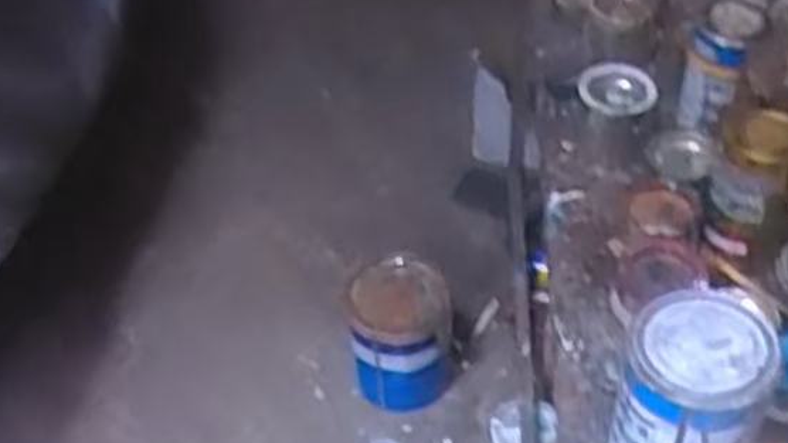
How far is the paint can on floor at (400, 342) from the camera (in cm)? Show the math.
Endpoints: (392, 255), (413, 411)
Real span ≈ 25.4 cm
Span in the image = sqrt((413 - 392)^2 + (411 - 255)^2) = 157 px
Focal length ≈ 1090 px
Depth = focal length * real span / span in the image = 1090 * 25.4 / 157 = 176.3 cm
